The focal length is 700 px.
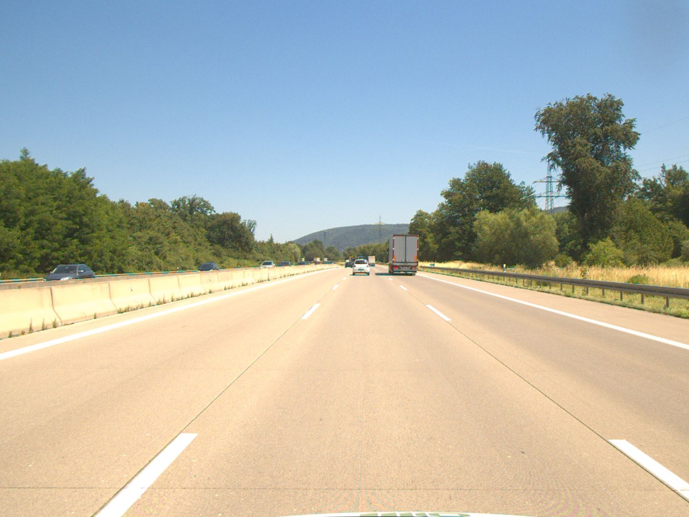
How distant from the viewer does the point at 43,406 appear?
24.0 ft

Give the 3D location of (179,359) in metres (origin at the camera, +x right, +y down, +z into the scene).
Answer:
(-2.48, 1.45, 10.64)

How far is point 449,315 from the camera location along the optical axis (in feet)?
62.1

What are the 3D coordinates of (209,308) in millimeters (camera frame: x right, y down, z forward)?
(-4081, 1444, 21357)

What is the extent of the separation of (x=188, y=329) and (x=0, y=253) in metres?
50.1

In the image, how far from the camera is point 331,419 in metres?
6.68

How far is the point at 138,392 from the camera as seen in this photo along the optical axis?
801 cm

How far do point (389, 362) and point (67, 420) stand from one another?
4.85 metres

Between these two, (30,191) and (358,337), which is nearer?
(358,337)

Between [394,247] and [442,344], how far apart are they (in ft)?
184

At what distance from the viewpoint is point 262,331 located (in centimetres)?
1459

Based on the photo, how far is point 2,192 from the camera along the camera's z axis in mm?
60220

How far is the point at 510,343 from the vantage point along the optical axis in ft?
41.7

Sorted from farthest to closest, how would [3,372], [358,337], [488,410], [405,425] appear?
[358,337], [3,372], [488,410], [405,425]

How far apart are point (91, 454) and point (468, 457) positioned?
2.92 m

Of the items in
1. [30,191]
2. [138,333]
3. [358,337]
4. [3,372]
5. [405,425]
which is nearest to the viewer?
[405,425]

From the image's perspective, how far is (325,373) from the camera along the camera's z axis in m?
9.31

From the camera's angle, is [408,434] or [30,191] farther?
[30,191]

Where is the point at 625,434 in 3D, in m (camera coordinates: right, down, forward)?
(2.48, 1.48, 6.03)

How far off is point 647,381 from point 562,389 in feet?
4.44

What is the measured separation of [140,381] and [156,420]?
2.13 m

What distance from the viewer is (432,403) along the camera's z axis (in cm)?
738

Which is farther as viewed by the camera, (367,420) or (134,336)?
(134,336)
